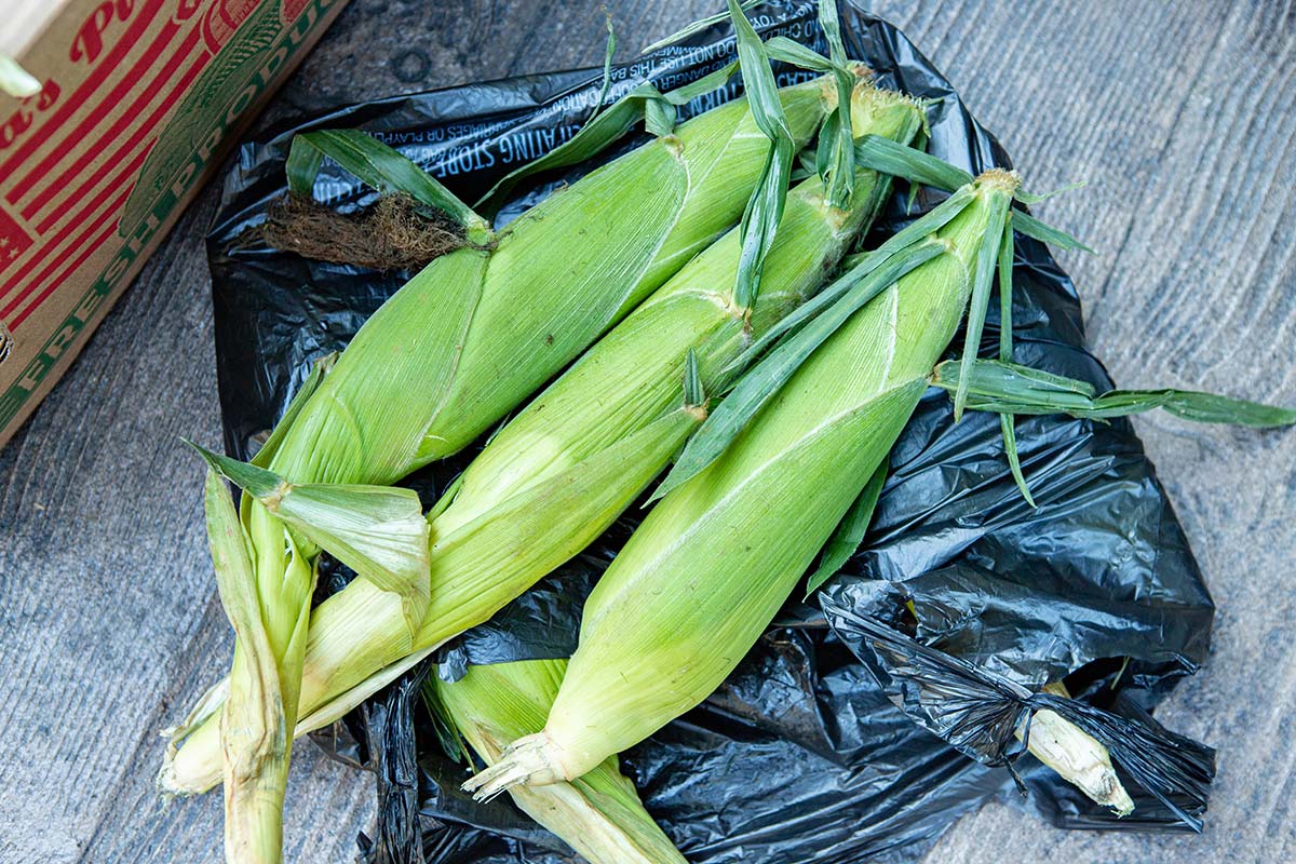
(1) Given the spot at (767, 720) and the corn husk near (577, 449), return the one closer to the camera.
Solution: The corn husk near (577, 449) sits closer.
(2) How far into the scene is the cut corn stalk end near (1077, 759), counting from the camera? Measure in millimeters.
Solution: Its depth is about 456 mm.
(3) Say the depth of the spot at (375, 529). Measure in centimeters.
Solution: Its depth is about 41.9 cm.
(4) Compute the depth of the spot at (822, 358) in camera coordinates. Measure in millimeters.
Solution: Close to 449 mm.
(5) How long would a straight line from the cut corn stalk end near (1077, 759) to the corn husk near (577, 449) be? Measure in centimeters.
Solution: Around 20.0 cm.
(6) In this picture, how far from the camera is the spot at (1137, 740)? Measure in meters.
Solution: The camera is 0.470 m from the spot at (1137, 740).
